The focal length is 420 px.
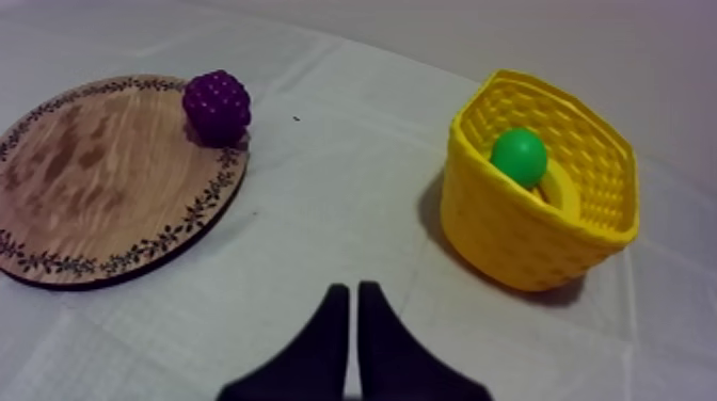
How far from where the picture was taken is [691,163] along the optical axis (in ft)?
1.778

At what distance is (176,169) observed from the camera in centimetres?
35.3

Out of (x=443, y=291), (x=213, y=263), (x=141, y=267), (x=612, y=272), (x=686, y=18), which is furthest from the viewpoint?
(x=686, y=18)

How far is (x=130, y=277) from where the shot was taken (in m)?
0.269

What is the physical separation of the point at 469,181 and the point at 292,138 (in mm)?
207

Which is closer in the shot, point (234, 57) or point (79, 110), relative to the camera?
point (79, 110)

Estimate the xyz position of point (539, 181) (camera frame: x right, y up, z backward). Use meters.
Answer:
(0.183, 0.022, -0.424)

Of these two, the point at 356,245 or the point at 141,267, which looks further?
the point at 356,245

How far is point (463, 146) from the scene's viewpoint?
11.44 inches

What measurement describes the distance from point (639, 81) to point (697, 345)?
15.55 inches

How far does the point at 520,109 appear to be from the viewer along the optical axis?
42.7 centimetres

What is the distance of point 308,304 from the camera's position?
0.292 meters

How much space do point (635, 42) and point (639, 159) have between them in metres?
0.187

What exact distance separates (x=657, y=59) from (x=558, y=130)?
267 millimetres

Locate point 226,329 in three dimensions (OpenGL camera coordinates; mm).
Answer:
(-98, -87, -263)

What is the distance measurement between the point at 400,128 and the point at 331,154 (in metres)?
0.103

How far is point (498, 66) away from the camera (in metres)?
0.590

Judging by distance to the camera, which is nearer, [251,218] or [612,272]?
[251,218]

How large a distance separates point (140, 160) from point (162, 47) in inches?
10.20

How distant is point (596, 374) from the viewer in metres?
0.289

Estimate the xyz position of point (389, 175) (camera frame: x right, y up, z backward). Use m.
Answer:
(0.019, 0.027, -0.414)

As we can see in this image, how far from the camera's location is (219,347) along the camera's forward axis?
0.252 metres

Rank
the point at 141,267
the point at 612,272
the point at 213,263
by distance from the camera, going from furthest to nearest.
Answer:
the point at 612,272, the point at 213,263, the point at 141,267
